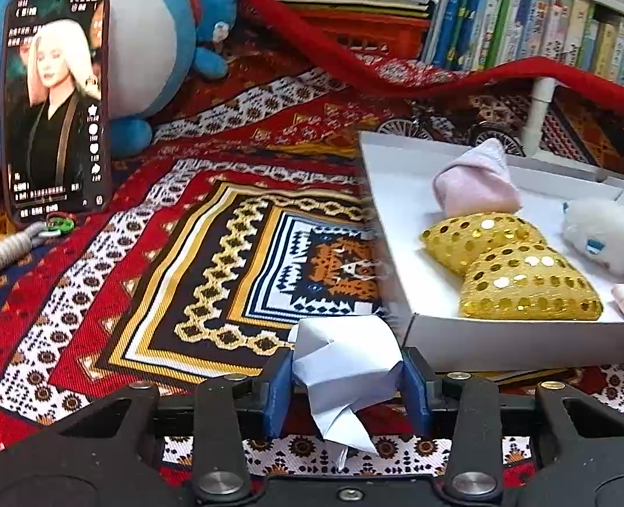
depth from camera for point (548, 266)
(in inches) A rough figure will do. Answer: Approx. 7 in
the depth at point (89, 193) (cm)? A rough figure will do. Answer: Approx. 27 cm
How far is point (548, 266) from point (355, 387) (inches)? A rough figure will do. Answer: Approx. 5 in
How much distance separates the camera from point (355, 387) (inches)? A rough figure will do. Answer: Approx. 5 in
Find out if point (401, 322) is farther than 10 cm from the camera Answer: Yes
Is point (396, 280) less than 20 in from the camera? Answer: Yes
